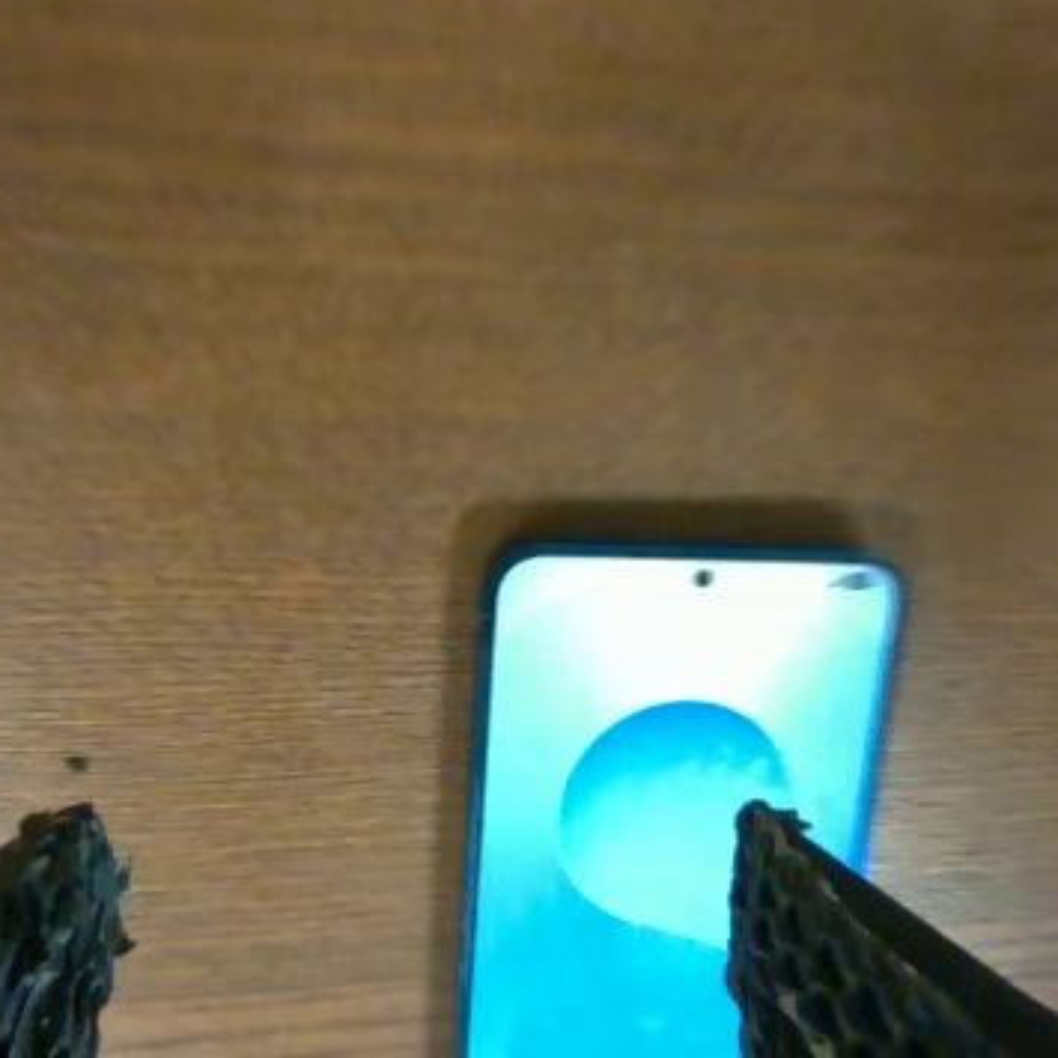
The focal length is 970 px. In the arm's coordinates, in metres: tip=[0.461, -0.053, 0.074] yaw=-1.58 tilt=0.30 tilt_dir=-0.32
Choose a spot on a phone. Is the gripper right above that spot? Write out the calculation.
Phone: at (683, 660)
Spot straight below the gripper: (394, 635)
Error right in the picture ~ 0.051 m
Error up in the picture ~ -0.003 m
Picture right, in the arm's axes = (cos(yaw), sin(yaw)) = (cos(-1.58), sin(-1.58)) = (-0.009, -1.000)
Picture up, in the arm's axes = (-sin(yaw), cos(yaw)) = (1.000, -0.009)
Move = error right * picture right + error up * picture up = 0.051 * (-0.009, -1.000) + (-0.003) * (1.000, -0.009) = (-0.003, -0.051) m
Goal = tip + move = (0.461, -0.053) + (-0.003, -0.051) = (0.458, -0.104) m
Length of the move = sqrt((-0.003)**2 + (-0.051)**2) = 0.051 m
Lined up (within 0.02 m)? 0.051 >= 0.02, so no
